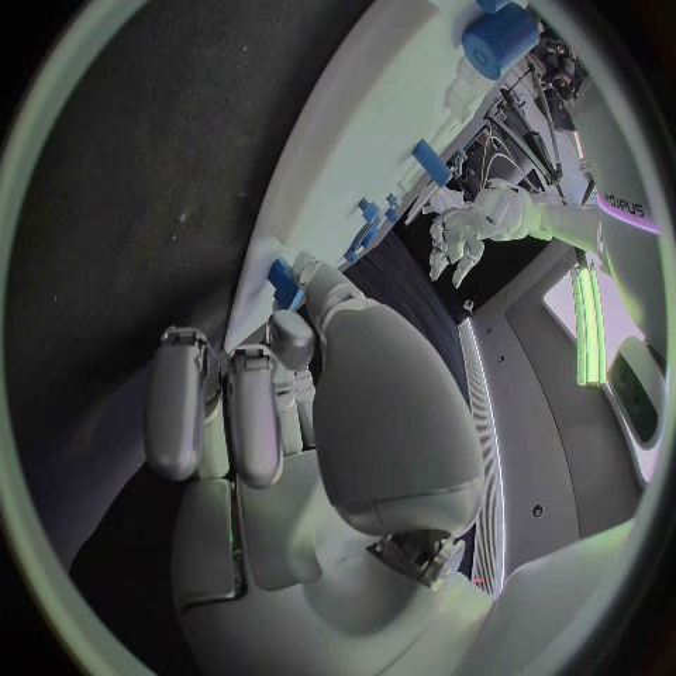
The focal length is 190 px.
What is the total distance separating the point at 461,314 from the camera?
257.6 centimetres

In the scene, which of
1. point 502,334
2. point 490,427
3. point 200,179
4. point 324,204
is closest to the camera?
point 200,179

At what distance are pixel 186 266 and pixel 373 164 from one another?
108 millimetres

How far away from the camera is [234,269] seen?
97mm

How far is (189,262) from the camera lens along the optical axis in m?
0.07

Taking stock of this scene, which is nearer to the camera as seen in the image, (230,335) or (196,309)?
(196,309)

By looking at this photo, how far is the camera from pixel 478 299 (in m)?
2.42

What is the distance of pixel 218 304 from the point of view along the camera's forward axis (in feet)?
0.35

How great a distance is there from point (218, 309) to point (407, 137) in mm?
155

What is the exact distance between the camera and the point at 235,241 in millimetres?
83

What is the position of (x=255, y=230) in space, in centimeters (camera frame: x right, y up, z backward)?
(-3.9, 4.4, -8.7)

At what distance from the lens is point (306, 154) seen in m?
0.06

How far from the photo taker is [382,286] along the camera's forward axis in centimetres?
143.4

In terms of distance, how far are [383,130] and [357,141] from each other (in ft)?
0.07

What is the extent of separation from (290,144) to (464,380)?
2.23 m

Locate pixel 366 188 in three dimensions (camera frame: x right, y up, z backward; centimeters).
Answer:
(2.4, 8.4, -11.6)

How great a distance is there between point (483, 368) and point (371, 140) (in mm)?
2398

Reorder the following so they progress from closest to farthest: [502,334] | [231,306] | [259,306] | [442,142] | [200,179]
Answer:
[200,179] < [231,306] < [259,306] < [442,142] < [502,334]

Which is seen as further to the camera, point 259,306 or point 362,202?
point 259,306

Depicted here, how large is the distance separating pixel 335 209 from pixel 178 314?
9.8cm

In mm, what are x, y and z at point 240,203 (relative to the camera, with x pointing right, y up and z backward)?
(-40, 46, -68)

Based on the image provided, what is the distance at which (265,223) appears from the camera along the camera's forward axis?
8.4 centimetres

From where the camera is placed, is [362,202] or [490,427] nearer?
[362,202]
